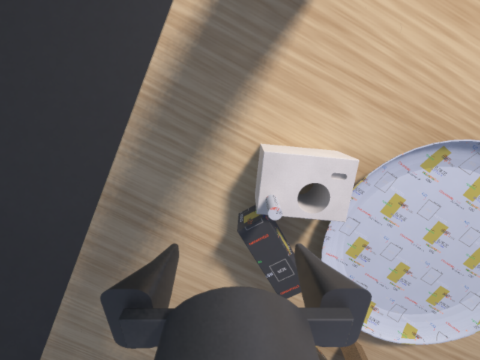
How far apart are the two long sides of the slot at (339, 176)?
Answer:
about 0.6 cm
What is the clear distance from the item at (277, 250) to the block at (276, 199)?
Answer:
about 0.6 cm
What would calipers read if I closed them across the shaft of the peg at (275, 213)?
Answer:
about 1.2 cm
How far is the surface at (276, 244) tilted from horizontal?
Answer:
about 1 deg
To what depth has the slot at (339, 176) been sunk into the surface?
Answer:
about 0.4 cm
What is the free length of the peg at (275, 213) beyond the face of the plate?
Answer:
about 3.1 cm
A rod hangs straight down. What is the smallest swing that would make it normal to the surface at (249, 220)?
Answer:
about 89 deg
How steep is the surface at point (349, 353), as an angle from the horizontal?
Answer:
about 90 deg
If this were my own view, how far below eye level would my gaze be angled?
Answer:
about 75 deg
